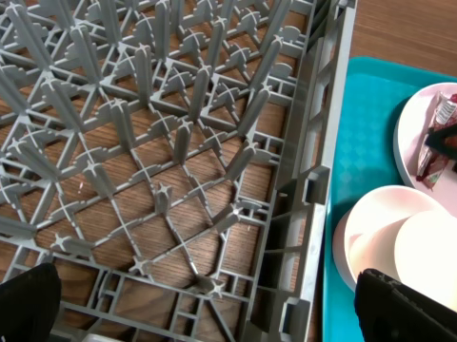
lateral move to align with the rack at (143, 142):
Left by 7 cm.
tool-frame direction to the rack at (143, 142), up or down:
Down.
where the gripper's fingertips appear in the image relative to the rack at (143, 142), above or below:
Below.
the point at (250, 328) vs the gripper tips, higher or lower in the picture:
Lower.
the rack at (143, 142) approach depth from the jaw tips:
22 cm.
